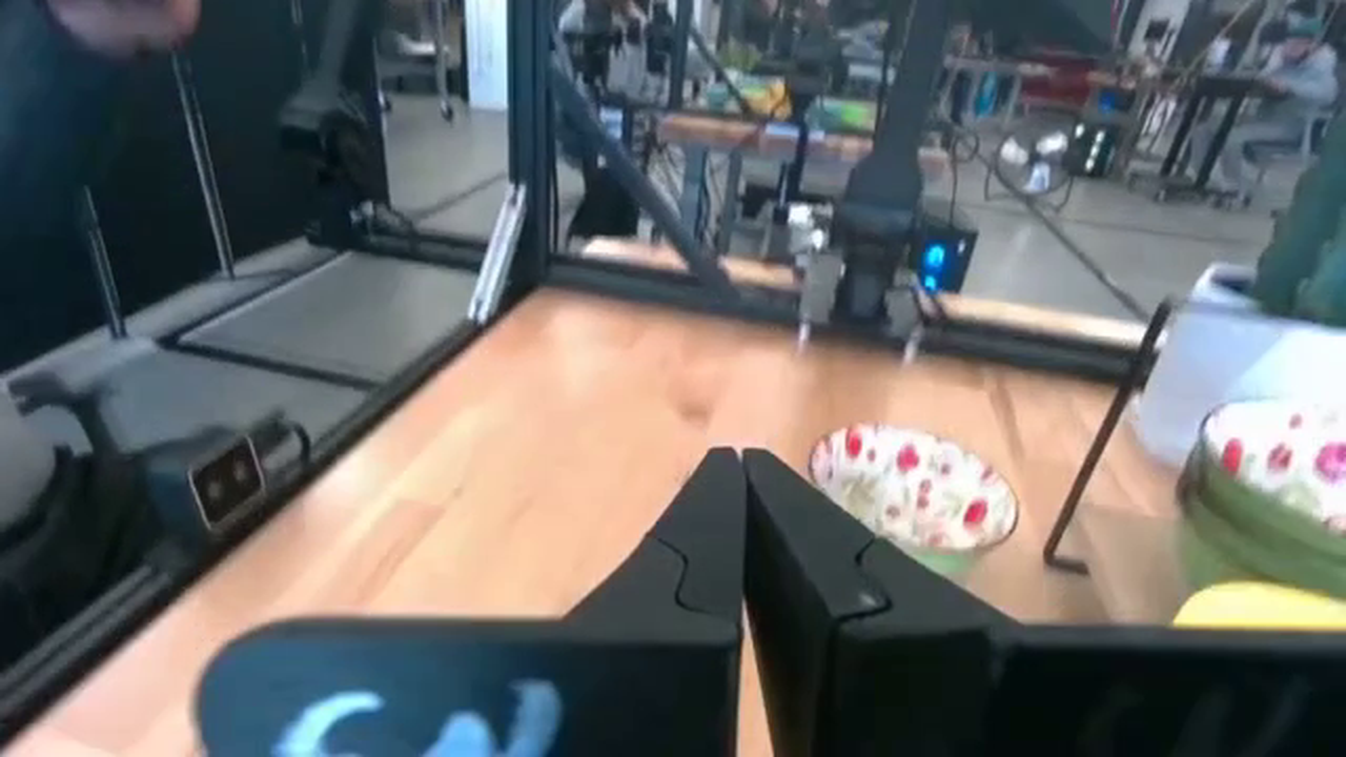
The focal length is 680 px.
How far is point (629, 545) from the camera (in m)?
0.41
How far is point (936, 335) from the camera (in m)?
0.71
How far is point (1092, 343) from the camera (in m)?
0.71
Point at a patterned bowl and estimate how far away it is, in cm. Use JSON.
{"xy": [899, 476], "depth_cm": 45.5}
